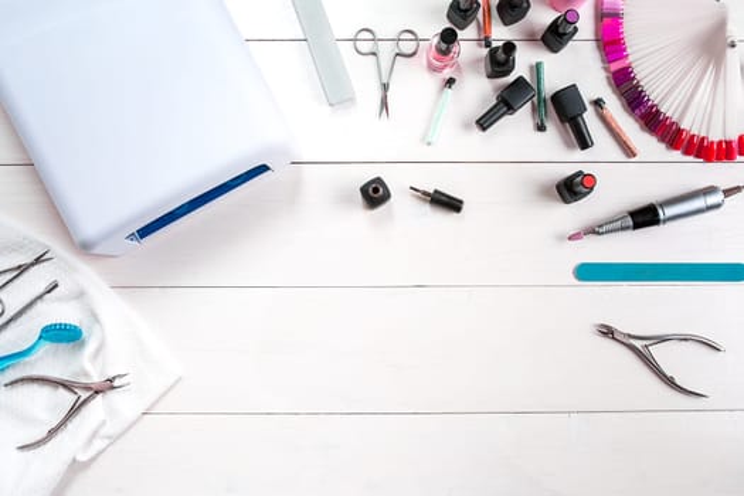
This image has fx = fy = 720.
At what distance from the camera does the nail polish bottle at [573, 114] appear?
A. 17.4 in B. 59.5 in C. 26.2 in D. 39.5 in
C
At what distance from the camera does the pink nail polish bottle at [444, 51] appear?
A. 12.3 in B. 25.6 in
B
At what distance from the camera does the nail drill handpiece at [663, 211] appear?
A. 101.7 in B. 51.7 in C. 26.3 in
C
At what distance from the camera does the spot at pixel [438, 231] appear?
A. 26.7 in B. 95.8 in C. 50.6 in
A
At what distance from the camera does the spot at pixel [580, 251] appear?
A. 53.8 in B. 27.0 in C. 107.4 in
B
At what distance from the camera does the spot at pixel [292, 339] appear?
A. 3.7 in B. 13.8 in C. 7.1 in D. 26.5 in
D
